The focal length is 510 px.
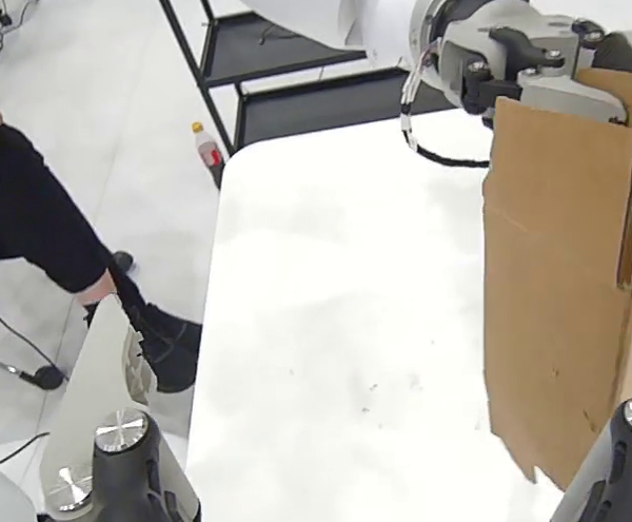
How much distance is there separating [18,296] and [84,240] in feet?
2.13

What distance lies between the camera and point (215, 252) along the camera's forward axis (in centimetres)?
56.1

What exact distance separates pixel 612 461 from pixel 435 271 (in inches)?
16.22

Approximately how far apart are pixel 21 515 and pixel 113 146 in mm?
1609

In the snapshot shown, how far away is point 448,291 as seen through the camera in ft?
1.51

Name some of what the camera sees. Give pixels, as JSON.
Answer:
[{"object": "carton", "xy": [565, 275]}, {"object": "small bottle", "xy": [212, 152]}, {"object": "black rack", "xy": [300, 41]}]

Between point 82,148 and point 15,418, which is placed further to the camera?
point 82,148

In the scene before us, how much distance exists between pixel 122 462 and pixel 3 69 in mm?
2814

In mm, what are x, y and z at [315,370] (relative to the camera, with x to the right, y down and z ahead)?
(-9, 98, 446)

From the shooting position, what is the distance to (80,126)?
1.98 meters

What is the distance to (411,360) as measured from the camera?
1.407 feet

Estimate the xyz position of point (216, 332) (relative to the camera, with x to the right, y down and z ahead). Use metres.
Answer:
(-0.101, 0.070, 0.496)

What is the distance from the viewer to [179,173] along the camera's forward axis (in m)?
1.70

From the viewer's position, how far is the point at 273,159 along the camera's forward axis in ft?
2.08

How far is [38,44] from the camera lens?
2.47 metres

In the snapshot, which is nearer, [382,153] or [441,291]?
[441,291]

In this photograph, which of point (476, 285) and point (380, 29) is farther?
point (476, 285)

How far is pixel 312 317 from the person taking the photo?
480 millimetres
